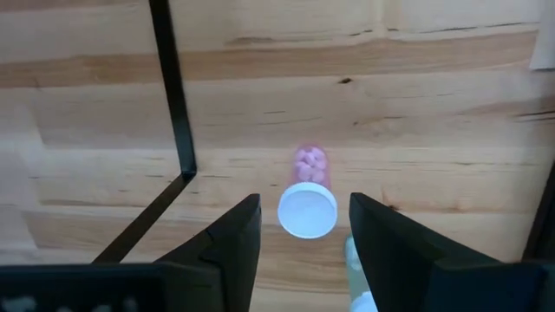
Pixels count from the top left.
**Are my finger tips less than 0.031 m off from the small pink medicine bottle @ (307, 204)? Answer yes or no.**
yes

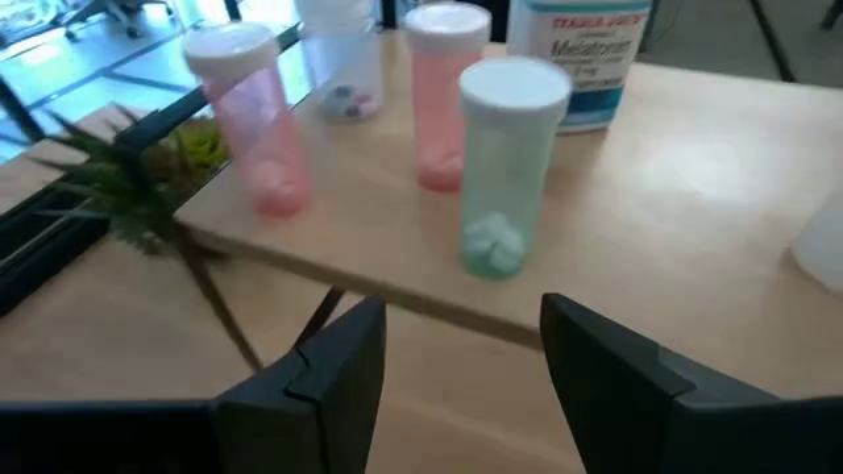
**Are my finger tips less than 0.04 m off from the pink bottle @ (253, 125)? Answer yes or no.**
no

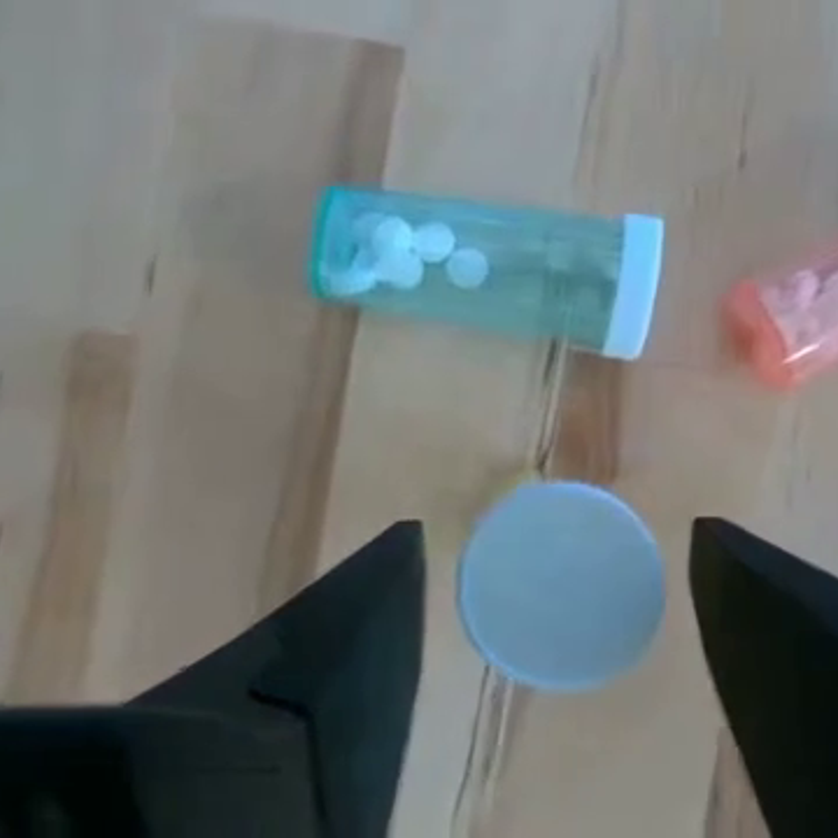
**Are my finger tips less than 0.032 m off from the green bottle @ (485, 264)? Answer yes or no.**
no

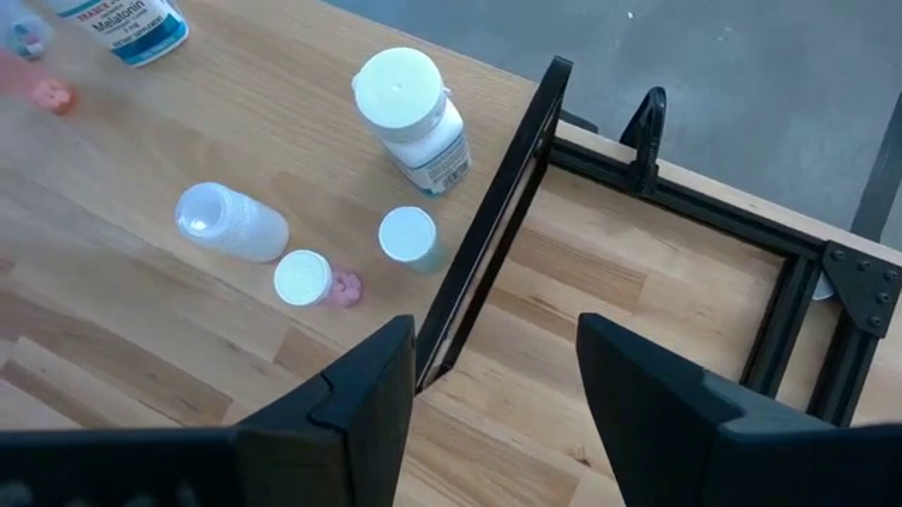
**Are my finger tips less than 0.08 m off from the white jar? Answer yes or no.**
no

